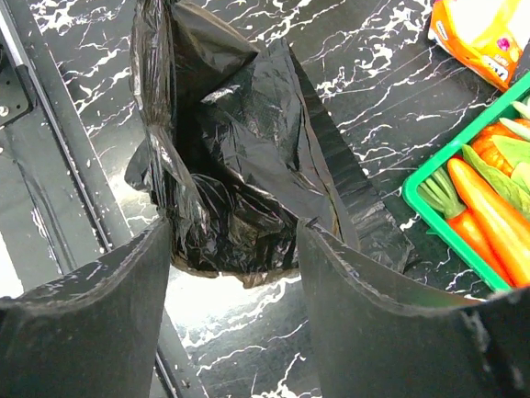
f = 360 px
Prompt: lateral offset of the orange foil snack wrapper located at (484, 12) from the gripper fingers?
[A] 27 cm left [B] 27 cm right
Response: [B] 27 cm right

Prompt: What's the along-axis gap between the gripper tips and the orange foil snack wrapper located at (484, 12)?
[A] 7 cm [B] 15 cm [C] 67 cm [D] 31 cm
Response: [D] 31 cm

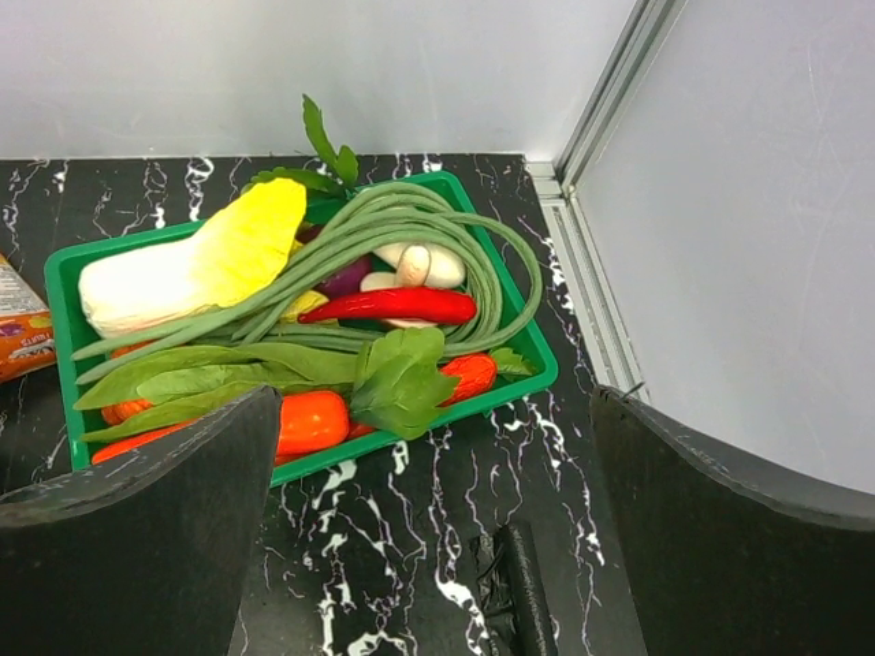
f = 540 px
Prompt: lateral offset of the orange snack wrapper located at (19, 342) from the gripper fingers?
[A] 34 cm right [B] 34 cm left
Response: [B] 34 cm left

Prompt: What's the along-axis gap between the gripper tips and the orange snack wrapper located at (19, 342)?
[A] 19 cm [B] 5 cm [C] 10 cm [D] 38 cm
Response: [A] 19 cm

